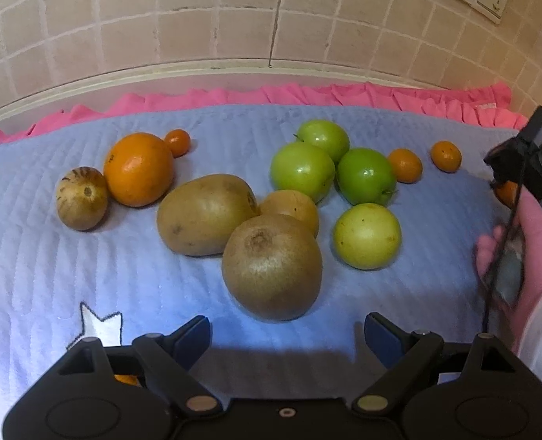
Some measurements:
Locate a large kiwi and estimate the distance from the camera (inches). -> (272, 267), 5 inches
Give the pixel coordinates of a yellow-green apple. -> (367, 235)
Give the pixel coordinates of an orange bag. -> not in frame
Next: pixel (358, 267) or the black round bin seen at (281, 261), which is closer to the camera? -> black round bin not found
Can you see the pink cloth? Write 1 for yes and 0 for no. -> 1
